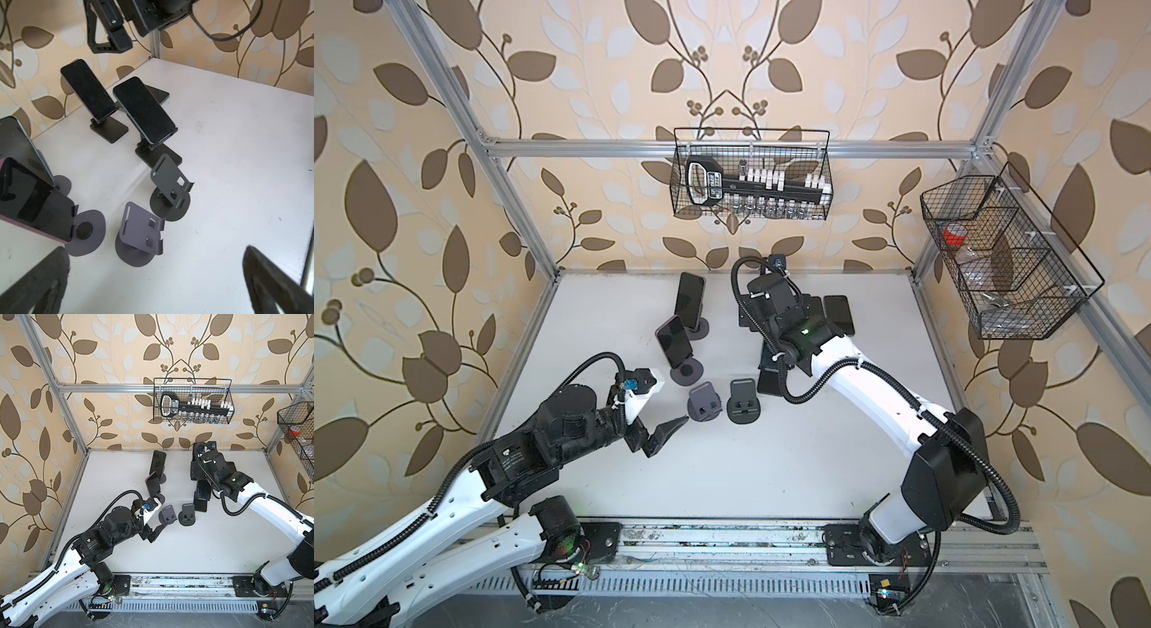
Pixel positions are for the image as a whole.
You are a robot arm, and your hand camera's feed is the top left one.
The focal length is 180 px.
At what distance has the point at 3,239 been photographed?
0.363 m

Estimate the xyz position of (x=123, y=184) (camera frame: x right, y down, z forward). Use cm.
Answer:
(-7.9, 6.0, 41.5)

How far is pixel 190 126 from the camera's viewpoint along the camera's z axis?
509 mm

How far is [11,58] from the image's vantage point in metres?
0.463

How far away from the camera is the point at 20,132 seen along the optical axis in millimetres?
335

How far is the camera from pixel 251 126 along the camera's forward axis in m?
0.484

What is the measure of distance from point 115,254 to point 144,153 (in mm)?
226

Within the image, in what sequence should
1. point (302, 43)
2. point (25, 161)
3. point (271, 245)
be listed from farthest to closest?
point (302, 43), point (25, 161), point (271, 245)

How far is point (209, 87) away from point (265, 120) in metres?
0.224

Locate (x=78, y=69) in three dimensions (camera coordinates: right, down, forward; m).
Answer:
(-0.202, -0.209, 0.448)

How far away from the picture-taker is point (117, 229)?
35.1 cm

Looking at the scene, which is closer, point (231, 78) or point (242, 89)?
point (242, 89)

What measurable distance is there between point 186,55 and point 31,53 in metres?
0.596

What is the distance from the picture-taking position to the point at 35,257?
0.335 meters

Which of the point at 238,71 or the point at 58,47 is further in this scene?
the point at 238,71

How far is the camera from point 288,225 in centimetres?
32.2

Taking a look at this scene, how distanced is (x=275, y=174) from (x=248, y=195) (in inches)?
3.32
